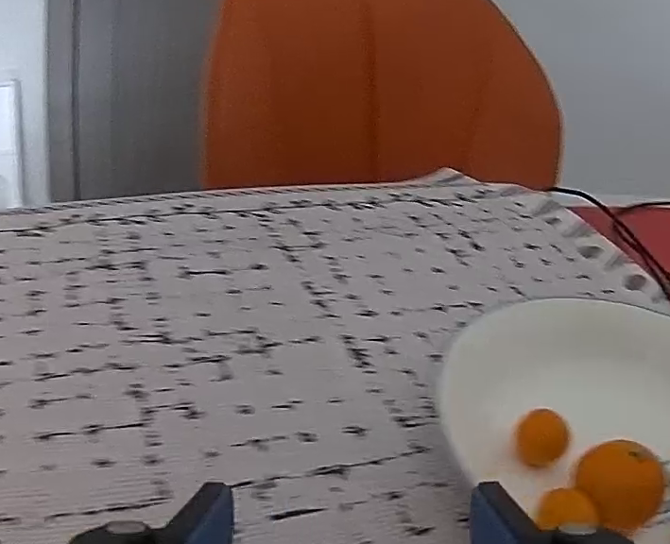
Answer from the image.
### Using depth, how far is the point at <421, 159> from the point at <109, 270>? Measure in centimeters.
53.5 cm.

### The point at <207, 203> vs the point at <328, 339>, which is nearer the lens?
The point at <328, 339>.

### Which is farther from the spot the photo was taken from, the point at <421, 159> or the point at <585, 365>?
The point at <421, 159>.

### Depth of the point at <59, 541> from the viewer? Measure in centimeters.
22.6 cm.

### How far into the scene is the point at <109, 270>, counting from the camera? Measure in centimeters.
39.3 cm.

